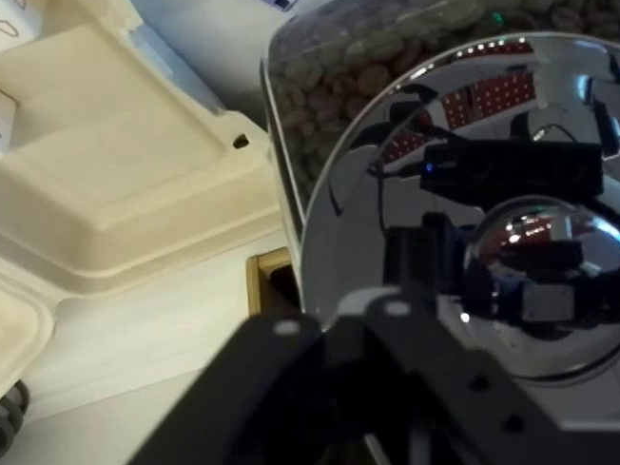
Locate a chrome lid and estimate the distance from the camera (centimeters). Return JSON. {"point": [544, 106], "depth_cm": 16.9}
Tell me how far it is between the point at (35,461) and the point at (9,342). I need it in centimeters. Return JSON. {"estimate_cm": 18.9}
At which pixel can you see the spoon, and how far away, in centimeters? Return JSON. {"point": null, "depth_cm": null}
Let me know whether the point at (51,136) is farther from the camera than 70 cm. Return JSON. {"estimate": false}
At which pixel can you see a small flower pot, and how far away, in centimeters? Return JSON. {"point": null, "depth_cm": null}
